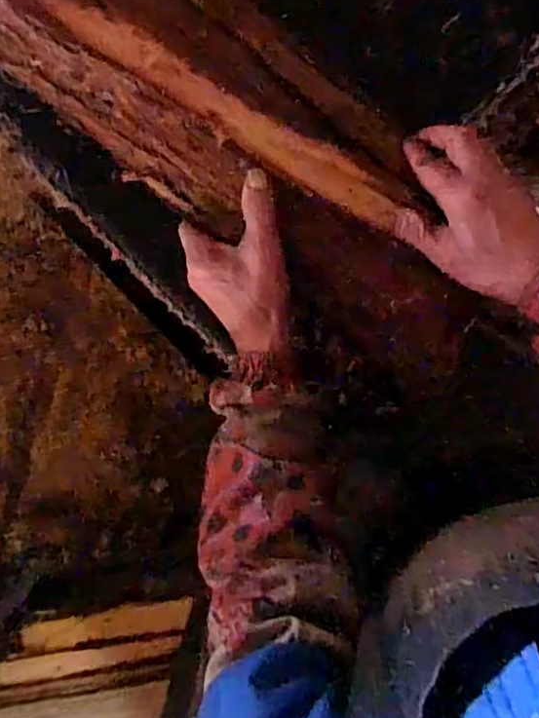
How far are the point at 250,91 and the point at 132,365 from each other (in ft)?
3.44

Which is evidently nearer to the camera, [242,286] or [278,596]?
[278,596]

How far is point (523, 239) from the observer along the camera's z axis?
1.335 ft

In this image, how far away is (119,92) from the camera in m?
0.46

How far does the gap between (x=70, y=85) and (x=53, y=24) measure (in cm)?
4.6

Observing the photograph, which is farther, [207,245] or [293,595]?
[207,245]

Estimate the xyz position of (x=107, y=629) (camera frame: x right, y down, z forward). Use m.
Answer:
(-0.288, 0.474, 1.129)

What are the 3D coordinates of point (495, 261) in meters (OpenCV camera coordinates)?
(0.148, -0.065, 0.410)

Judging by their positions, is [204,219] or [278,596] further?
[204,219]

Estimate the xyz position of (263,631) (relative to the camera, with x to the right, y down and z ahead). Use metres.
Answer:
(-0.004, 0.163, 0.392)

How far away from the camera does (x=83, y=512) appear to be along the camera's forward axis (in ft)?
4.64

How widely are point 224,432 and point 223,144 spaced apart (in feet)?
0.71

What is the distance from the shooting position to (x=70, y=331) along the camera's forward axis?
141.6 centimetres

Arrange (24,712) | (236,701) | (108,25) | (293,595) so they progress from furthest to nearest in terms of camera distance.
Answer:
1. (24,712)
2. (108,25)
3. (293,595)
4. (236,701)

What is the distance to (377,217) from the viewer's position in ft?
1.46

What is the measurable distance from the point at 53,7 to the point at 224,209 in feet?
0.68

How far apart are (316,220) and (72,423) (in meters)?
1.12

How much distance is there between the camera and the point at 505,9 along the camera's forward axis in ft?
1.66

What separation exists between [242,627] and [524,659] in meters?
0.18

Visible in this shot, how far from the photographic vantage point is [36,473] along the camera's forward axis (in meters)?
1.42

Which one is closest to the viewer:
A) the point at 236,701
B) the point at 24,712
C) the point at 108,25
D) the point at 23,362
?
the point at 236,701

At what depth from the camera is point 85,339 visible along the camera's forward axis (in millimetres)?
1421

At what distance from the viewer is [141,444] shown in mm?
1438
